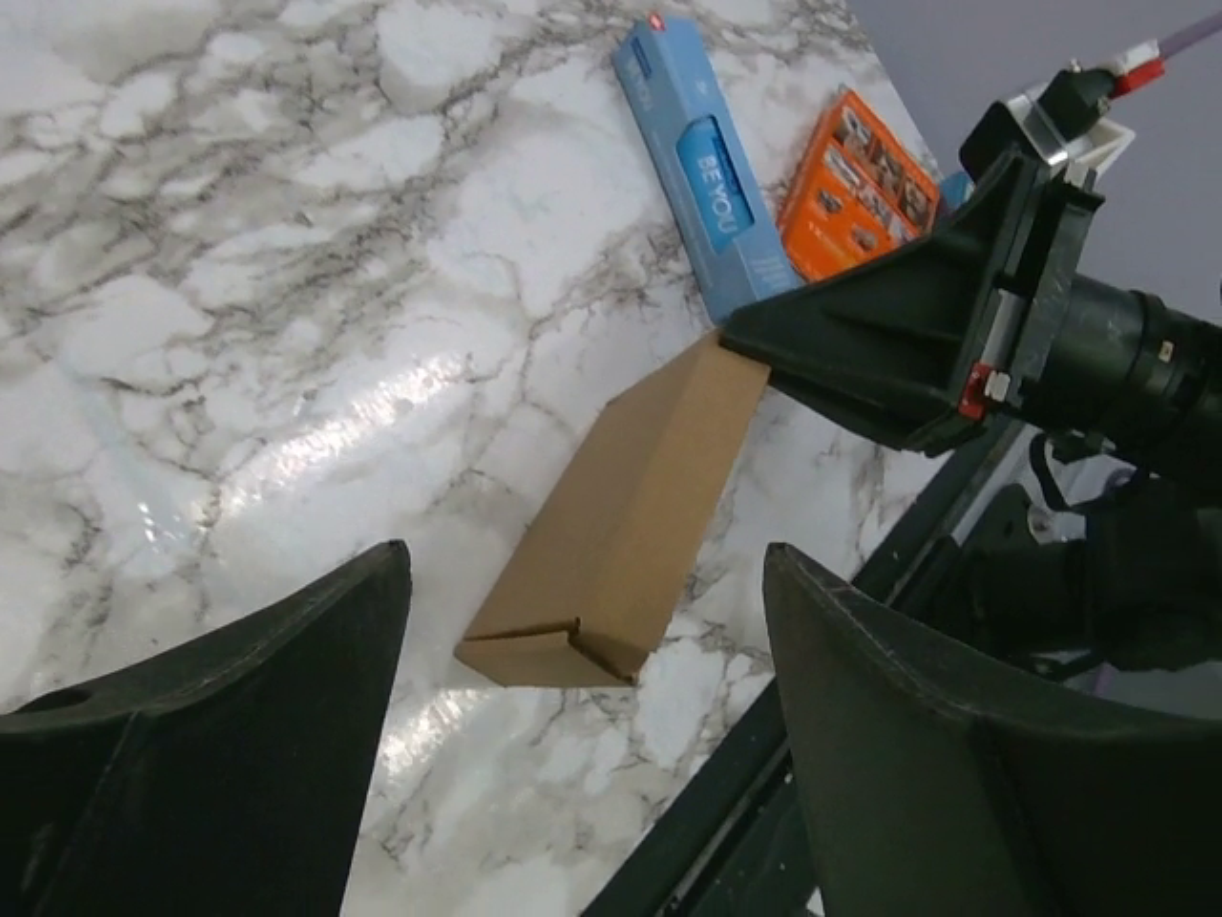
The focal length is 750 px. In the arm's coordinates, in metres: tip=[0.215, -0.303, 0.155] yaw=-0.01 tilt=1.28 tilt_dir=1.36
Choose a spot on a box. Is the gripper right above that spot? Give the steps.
Box: at (575, 616)
Spot straight below the gripper: (372, 636)
Gap right in the image ≈ 0.033 m
Gap up in the image ≈ -0.001 m
Image right, in the arm's axes = (cos(yaw), sin(yaw)) = (cos(-0.01), sin(-0.01)) = (1.000, -0.010)
Image up, in the arm's axes = (-sin(yaw), cos(yaw)) = (0.010, 1.000)
Move = gap right · image right + gap up · image up = 0.033 · (1.000, -0.010) + (-0.001) · (0.010, 1.000) = (0.033, -0.001) m
Target = tip + move = (0.215, -0.303) + (0.033, -0.001) = (0.248, -0.304) m
Length of the move = √(0.033² + (-0.001)²) = 0.033 m
Lined up (within 0.02 m)? 0.033 ≥ 0.02, so no
